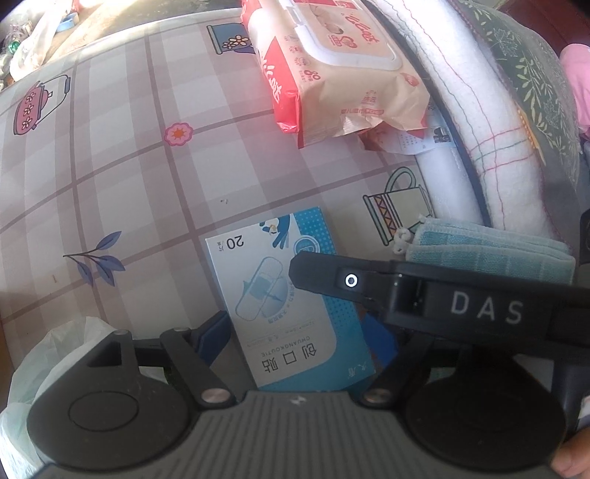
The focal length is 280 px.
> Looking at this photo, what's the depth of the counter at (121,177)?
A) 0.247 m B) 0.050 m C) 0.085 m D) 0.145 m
D
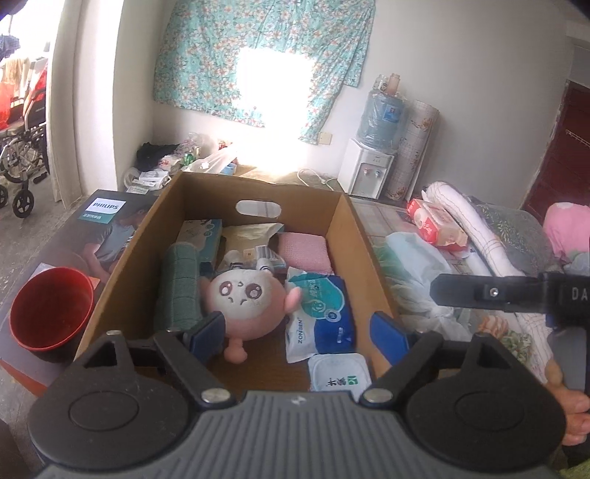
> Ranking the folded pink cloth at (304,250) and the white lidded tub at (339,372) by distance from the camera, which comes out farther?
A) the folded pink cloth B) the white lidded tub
A
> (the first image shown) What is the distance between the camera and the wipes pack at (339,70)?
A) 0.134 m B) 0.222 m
A
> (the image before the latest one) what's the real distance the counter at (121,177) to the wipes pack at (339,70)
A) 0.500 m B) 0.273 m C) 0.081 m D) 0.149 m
D
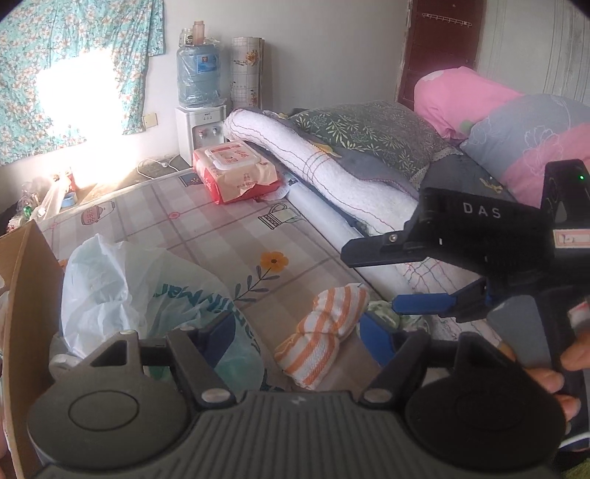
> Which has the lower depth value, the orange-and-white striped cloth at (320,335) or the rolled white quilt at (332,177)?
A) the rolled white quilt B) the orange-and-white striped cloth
B
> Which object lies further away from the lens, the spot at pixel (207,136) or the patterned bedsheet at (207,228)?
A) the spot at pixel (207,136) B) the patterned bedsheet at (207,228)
A
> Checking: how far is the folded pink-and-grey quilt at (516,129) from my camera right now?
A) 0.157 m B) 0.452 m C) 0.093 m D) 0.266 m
B
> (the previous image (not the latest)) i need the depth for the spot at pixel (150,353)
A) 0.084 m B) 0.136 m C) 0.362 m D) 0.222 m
A
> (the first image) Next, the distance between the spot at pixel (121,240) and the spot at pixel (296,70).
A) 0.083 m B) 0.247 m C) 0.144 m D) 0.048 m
C
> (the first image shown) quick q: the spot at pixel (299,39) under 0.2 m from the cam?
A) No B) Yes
B
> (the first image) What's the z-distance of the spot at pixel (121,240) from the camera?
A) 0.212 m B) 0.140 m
B
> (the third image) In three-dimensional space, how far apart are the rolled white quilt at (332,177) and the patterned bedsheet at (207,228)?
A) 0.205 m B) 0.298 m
A
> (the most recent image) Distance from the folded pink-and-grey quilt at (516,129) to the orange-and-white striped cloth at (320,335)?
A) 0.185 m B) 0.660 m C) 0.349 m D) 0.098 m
B
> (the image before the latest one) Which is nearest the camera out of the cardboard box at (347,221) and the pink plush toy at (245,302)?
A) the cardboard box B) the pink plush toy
B
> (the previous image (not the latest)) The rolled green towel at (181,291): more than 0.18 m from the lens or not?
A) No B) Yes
B
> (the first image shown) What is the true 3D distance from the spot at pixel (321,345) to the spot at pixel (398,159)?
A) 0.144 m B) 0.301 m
A
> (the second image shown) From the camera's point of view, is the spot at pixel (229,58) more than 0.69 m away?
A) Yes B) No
A
